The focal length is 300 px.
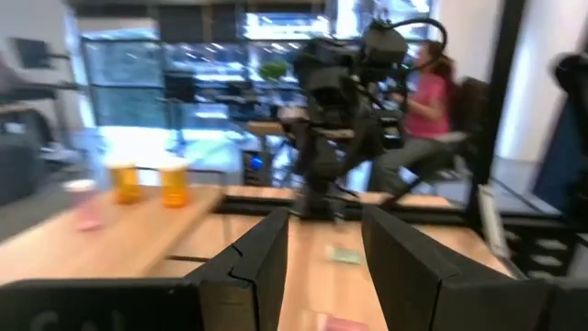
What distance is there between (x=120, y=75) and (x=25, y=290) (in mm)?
5243

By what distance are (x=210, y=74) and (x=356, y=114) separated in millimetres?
4279

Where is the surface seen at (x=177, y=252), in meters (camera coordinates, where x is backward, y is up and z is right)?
(-0.589, -0.167, -0.237)

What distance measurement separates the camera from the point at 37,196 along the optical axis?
2.807 meters

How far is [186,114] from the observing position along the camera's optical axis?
4389 millimetres

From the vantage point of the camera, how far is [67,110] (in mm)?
3727

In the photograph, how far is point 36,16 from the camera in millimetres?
3743

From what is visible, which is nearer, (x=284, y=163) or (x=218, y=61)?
(x=284, y=163)

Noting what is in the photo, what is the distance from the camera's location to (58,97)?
360.0 cm

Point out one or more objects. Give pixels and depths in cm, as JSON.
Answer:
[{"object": "table", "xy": [423, 238], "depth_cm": 7.8}]

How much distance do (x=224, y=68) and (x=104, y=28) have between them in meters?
1.835

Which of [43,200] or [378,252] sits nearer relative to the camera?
[378,252]

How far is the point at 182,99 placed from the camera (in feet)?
14.128

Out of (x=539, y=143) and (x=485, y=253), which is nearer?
(x=485, y=253)

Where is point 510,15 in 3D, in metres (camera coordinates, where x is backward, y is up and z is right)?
(-0.560, 0.291, 0.406)

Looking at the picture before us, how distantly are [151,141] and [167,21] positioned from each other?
1701 mm

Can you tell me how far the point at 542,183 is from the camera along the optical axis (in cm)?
279.1

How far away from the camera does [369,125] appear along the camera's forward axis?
14.51 inches
